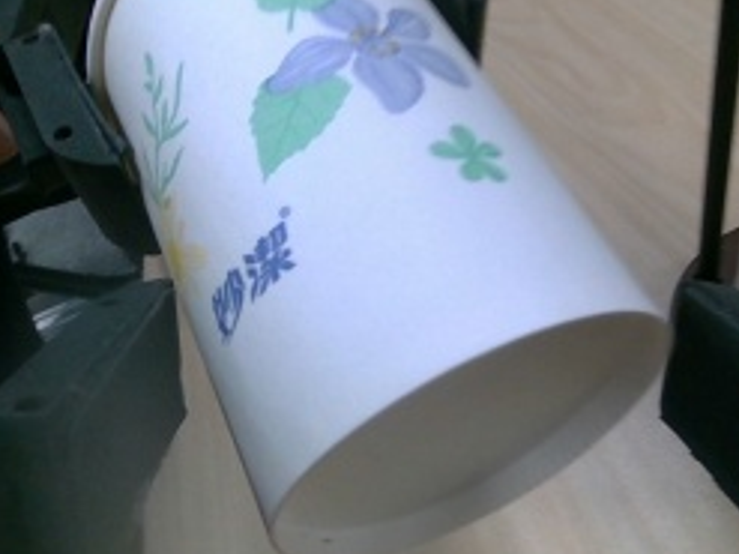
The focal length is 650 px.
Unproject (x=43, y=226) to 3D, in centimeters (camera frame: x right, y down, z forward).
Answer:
(-78.2, -12.3, 154.9)

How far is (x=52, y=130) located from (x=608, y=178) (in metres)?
0.243

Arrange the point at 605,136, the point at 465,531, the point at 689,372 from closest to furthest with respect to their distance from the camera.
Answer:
the point at 689,372 < the point at 465,531 < the point at 605,136

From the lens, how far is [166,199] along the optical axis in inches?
3.08

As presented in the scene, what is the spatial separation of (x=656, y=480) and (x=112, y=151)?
174 millimetres

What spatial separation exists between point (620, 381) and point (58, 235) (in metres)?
1.622

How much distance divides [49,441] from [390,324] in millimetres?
48

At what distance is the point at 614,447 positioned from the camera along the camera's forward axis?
0.647 ft

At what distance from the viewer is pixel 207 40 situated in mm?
79

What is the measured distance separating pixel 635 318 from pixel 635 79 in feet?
0.988

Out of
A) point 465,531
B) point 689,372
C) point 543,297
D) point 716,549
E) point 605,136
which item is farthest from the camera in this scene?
point 605,136

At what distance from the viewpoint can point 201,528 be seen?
0.721ft

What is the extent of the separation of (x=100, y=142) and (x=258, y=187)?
0.028 metres

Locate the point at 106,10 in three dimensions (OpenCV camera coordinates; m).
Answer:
(-0.032, -0.033, 0.080)

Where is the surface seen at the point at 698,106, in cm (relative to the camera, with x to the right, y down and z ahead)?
(14.7, -7.6, 29.1)

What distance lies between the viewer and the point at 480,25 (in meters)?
0.099

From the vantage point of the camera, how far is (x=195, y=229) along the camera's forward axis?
0.214 ft

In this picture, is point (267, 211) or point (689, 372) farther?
point (689, 372)

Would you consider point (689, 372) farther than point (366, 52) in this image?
Yes

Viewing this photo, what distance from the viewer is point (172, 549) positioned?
21.7 centimetres

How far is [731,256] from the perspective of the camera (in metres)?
0.218

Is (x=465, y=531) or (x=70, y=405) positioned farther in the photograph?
(x=465, y=531)

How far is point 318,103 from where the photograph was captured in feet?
0.200
